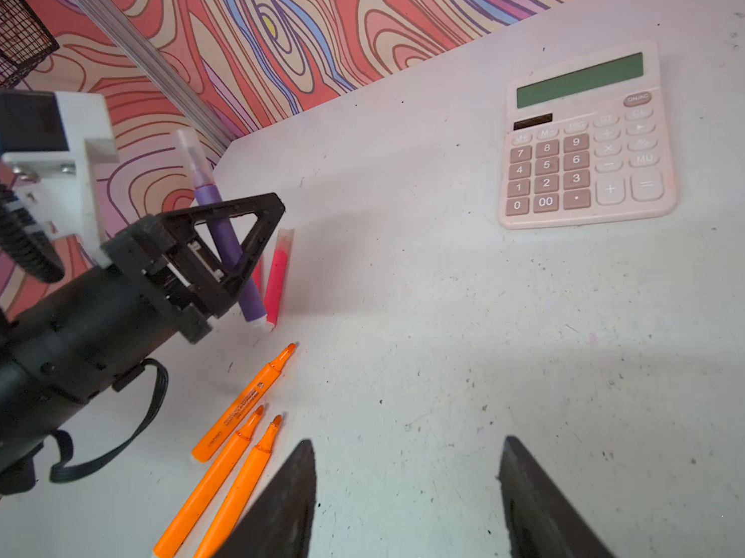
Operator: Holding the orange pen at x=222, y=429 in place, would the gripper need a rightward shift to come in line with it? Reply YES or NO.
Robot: NO.
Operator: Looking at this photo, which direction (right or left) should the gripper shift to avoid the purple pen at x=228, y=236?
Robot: Right.
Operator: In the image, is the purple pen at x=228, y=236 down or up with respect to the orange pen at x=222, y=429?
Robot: Up.
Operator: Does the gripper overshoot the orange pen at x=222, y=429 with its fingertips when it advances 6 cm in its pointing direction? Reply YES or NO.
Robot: NO.
